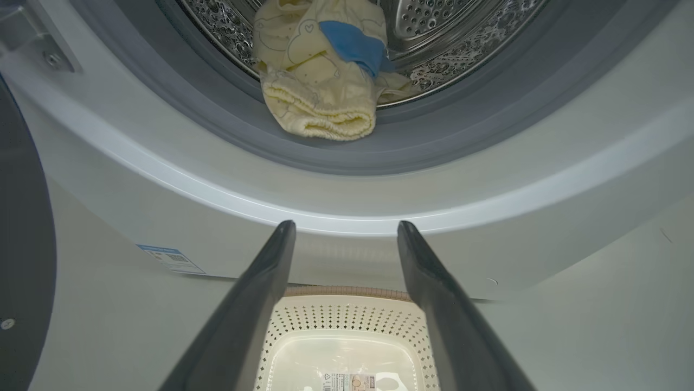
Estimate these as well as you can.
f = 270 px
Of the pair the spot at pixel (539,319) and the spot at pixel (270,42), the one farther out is the spot at pixel (539,319).
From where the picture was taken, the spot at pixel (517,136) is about 0.192 m away.
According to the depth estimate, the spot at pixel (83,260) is 0.457 m from the camera.
